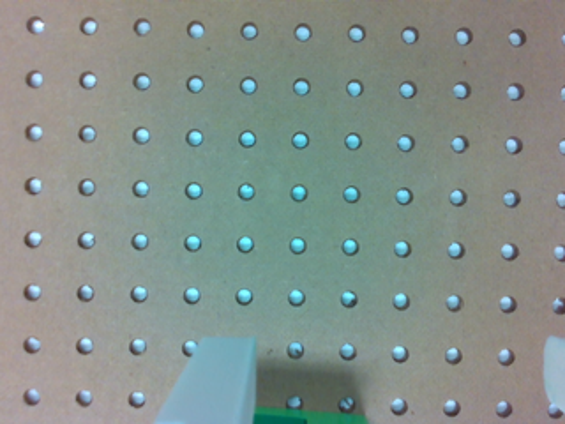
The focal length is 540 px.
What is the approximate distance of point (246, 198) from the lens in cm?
26.0

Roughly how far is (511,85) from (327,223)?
108 millimetres

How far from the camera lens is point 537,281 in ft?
0.853

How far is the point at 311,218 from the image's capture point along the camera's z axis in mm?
259

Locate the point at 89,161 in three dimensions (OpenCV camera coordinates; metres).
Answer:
(-0.092, -0.023, 0.258)

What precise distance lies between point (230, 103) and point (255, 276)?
0.083 m

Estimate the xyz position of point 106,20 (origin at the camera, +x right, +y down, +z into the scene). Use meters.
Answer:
(-0.083, -0.090, 0.257)

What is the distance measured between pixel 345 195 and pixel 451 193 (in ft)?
0.165

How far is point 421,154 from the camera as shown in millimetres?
258

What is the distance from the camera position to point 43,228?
0.259 meters

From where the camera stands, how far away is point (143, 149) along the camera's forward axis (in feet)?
0.847

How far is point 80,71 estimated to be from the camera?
257 mm

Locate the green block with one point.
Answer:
(304, 416)

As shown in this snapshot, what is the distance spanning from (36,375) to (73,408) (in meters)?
0.024

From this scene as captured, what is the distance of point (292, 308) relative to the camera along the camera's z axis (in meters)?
0.260
